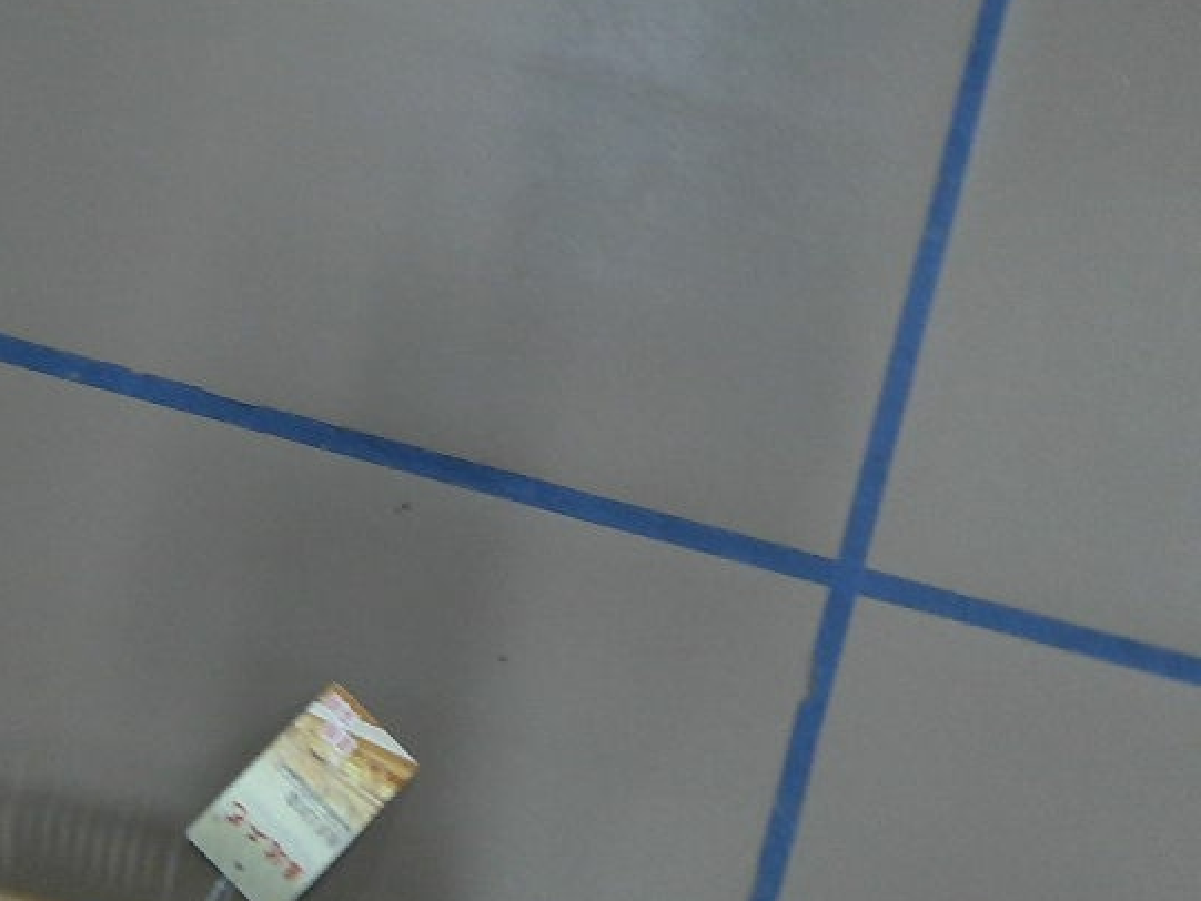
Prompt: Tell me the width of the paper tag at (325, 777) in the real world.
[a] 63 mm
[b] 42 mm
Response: b

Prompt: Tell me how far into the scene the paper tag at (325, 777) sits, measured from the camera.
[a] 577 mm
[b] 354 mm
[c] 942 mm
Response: b

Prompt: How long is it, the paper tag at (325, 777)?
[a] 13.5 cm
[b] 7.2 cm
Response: b

